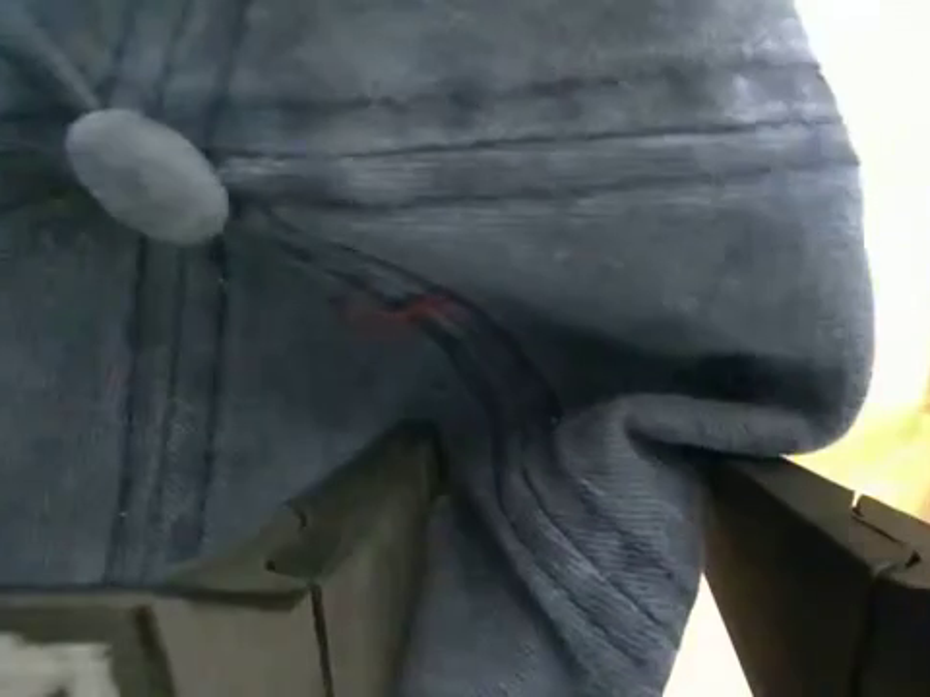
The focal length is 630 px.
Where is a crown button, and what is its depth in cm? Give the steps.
Location: (146, 171)
Opposite edges: (109, 213), (184, 138)
Apparent span = √((184 − 109)² + (213 − 138)²) = 106 px
Real span ≈ 1.5 cm
Depth = focal length × real span / apparent span = 630 × 1.5 / 106 = 8.9 cm
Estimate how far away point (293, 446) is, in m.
0.101
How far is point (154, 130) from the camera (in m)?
0.088
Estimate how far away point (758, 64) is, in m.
0.086
